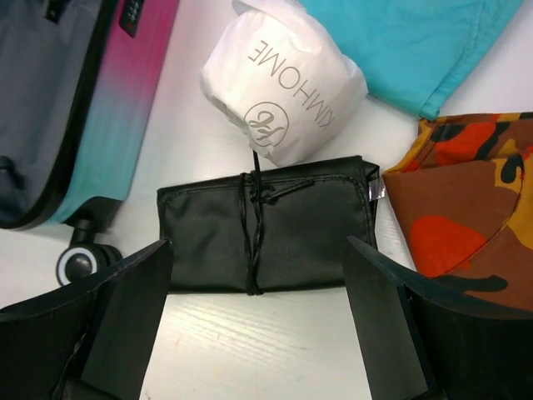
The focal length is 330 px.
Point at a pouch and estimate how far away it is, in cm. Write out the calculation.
Position in the image: (266, 225)
Edges: (265, 170), (280, 290)
Span in the image = sqrt((280 - 265)**2 + (290 - 170)**2) = 121 px
Actual span ~ 12.0 cm
Distance from the camera = focal length * actual span / span in the image = 330 * 12.0 / 121 = 32.7 cm
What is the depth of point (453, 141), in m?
0.289
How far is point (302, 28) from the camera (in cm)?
25.7
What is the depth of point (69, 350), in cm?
7.2
